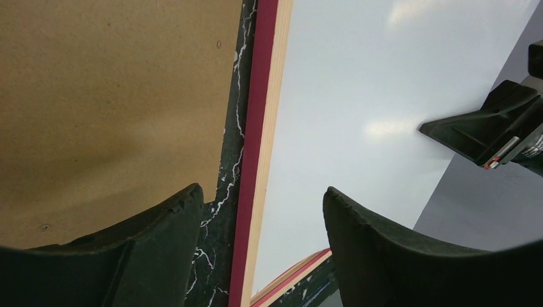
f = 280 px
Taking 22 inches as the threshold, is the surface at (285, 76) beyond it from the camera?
No.
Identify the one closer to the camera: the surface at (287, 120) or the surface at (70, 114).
The surface at (70, 114).
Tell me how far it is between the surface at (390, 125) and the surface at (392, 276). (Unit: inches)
11.9 inches.
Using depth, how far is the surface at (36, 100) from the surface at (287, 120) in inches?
6.8 inches.
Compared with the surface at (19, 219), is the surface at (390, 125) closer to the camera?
No.
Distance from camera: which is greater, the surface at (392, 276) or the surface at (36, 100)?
The surface at (36, 100).
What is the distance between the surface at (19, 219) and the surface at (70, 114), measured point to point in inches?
2.3 inches.
